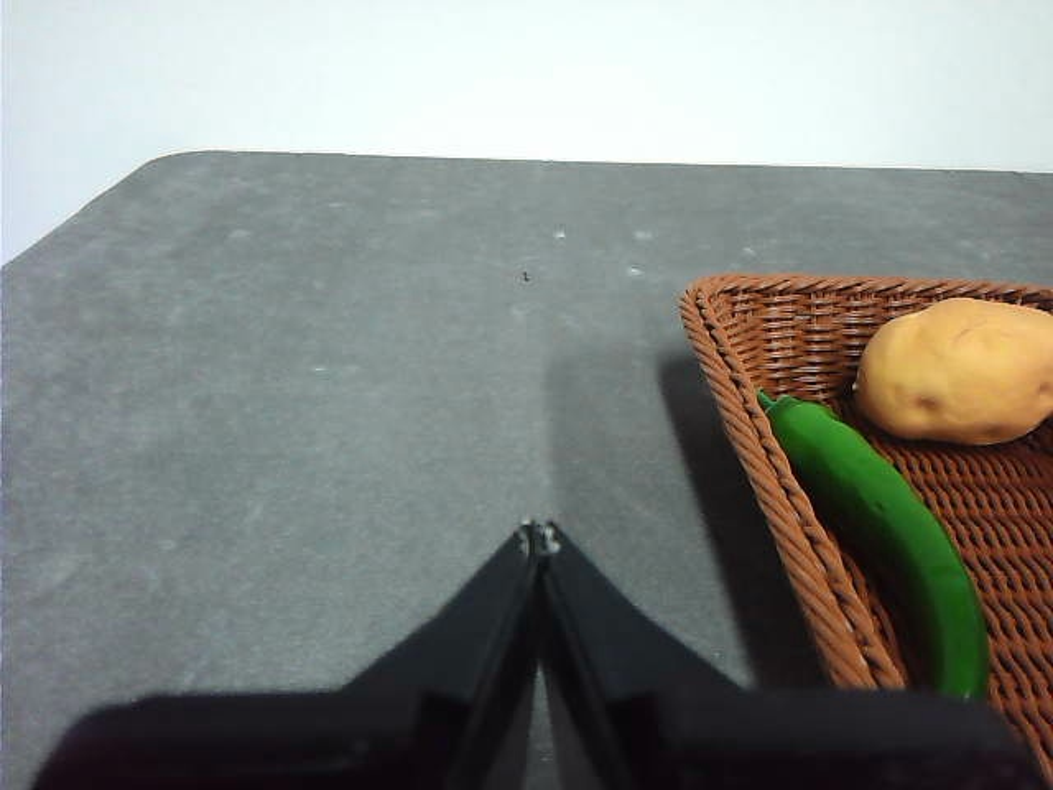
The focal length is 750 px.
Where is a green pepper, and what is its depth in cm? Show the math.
Location: (882, 522)
Opposite edges: (804, 401), (986, 682)
Apparent span = √((986 − 804)² + (682 − 401)²) = 335 px
Physical span ≈ 12.4 cm
Distance = focal length × physical span ÷ apparent span = 750 × 12.4 ÷ 335 = 27.8 cm
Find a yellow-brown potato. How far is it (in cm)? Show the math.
Location: (956, 371)
Opposite edges: (953, 298), (953, 441)
Apparent span = 441 − 298 = 143 px
Physical span ≈ 6.4 cm
Distance = focal length × physical span ÷ apparent span = 750 × 6.4 ÷ 143 = 33.6 cm
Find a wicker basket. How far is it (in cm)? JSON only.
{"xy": [780, 333], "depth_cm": 37.3}
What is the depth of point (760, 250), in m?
0.565
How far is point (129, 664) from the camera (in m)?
0.244
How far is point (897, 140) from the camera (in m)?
0.754
